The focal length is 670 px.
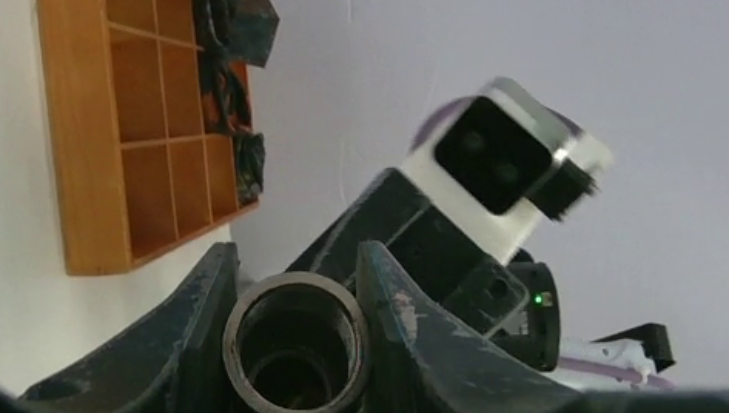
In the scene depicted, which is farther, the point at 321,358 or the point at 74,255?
the point at 74,255

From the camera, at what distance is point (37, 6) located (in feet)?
1.41

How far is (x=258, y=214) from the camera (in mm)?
895

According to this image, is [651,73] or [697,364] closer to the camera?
[651,73]

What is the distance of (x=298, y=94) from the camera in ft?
2.84

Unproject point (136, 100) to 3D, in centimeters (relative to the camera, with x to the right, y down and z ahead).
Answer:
(-18.2, -8.4, 51.2)

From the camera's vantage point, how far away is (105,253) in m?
0.45

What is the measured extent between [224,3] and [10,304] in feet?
1.25

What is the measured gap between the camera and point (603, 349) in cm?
48.3

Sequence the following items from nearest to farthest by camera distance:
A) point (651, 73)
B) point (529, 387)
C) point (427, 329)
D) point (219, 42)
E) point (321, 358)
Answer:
point (529, 387), point (427, 329), point (321, 358), point (219, 42), point (651, 73)

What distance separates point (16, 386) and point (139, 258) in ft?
0.37

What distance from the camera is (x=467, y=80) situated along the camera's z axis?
846mm

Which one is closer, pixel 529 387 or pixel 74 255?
pixel 529 387

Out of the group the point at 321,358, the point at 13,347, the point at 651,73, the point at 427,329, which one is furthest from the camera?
the point at 651,73

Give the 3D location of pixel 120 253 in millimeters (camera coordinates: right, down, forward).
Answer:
(-168, 32, 446)

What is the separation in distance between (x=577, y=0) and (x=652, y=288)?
1.214 ft

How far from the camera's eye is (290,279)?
0.12m

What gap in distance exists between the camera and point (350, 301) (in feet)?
0.39

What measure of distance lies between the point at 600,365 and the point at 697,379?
0.50 m

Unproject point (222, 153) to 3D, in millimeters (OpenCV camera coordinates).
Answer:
(-143, -53, 655)

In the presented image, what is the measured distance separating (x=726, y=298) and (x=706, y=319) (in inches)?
1.40

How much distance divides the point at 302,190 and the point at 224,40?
0.941ft

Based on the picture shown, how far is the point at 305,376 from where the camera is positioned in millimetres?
128
